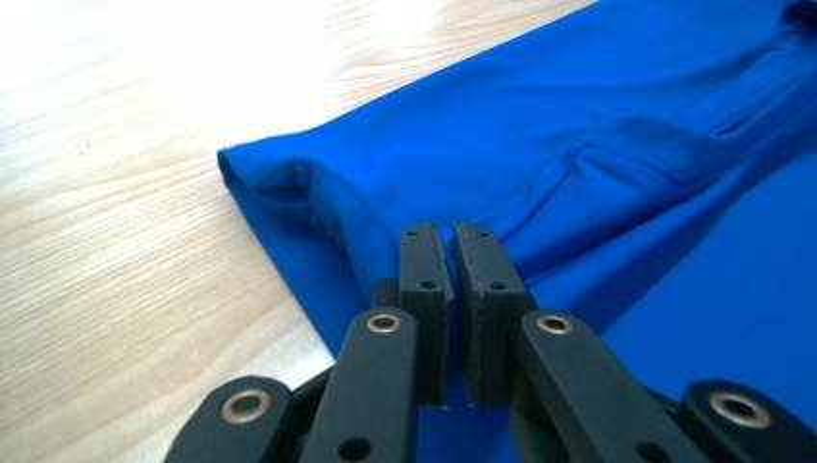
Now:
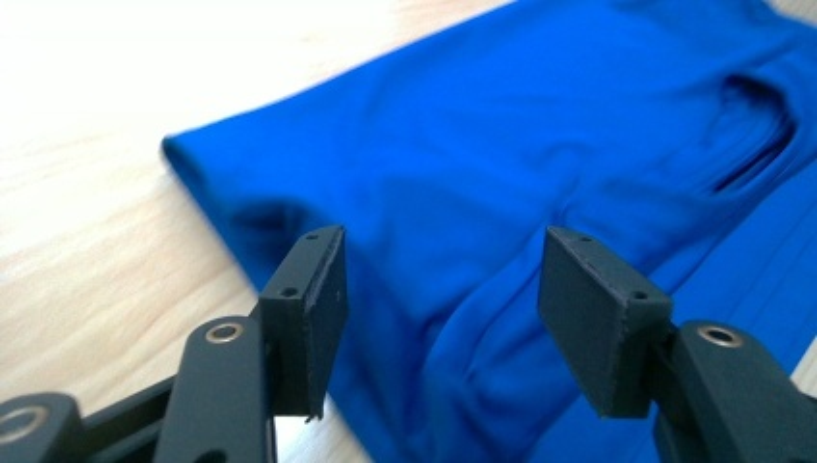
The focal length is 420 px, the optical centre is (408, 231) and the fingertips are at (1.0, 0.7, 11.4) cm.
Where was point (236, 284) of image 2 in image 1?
[297, 314]
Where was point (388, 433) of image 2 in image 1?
out of view
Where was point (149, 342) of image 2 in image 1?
[224, 362]
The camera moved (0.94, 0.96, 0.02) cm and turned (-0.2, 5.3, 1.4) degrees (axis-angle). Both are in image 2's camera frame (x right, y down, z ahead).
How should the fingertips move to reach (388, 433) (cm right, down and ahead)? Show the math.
Match in image 1: out of view, so can't triangulate
Estimated depth: about 10.5 cm
Right of the camera = (x - centre x) * depth / focal length = (388 - 408) * 10.5 / 420 = -0.5 cm
Down from the camera = (y - centre y) * depth / focal length = (433 - 231) * 10.5 / 420 = 5.0 cm
Offset = (right, down, depth) - fingertips = (-0.5, 5.0, 10.5) - (1.0, 0.7, 11.4) = (-1.5, 4.3, -0.9) cm
Is that point where the fingertips would close? no
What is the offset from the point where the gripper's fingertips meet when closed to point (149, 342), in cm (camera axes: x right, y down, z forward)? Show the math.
Match in image 1: (224, 362)
Lens distortion: small
Corrected for the turn = (224, 362) rotated by (0.2, -5.3, -1.4) degrees = (179, 372)
Parallax in x = 179 - 149 = 30 px
Pixels from centre = 179 - 408 = -229 px
Depth = (focal length * move right - pixels from centre * move ahead) / parallax = (420 * 0.94 - (-229) * 0.02) / 30 = (394.8 - (-4.58)) / 30 = 399.38 / 30 = 13.3 cm
Right of the camera = (x - centre x) * depth / focal length = (149 - 408) * 13.3 / 420 = -8.2 cm
Down from the camera = (y - centre y) * depth / focal length = (342 - 231) * 13.3 / 420 = 3.5 cm
Offset = (right, down, depth) - fingertips = (-8.2, 3.5, 13.3) - (1.0, 0.7, 11.4) = (-9.2, 2.8, 1.9) cm
Is that point where the fingertips would close? no
